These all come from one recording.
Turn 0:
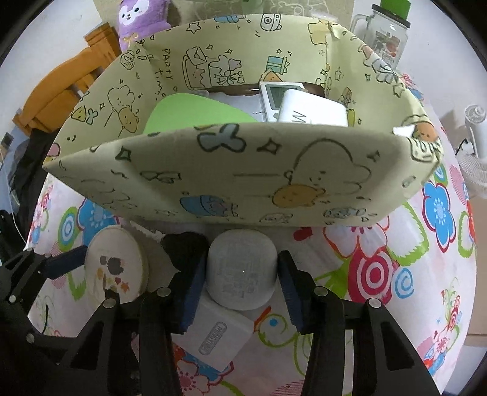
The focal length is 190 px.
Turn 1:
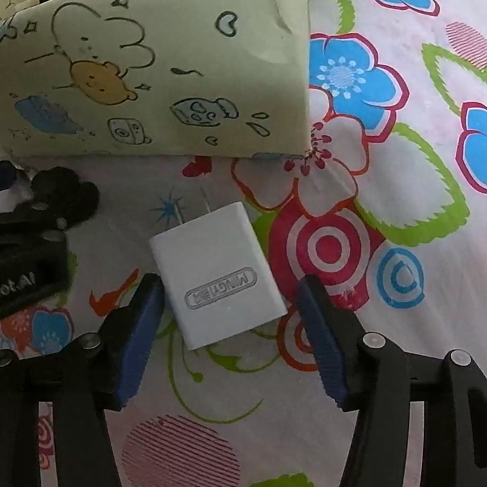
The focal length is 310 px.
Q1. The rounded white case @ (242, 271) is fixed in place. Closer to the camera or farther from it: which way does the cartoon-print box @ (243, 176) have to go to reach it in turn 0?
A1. farther

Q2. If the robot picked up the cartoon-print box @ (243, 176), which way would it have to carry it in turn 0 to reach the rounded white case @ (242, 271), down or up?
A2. down

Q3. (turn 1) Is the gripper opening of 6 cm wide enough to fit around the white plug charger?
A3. Yes.

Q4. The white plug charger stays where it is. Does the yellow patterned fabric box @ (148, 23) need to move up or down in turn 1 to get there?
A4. down

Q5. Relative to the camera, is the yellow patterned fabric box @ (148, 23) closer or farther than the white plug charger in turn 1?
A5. closer

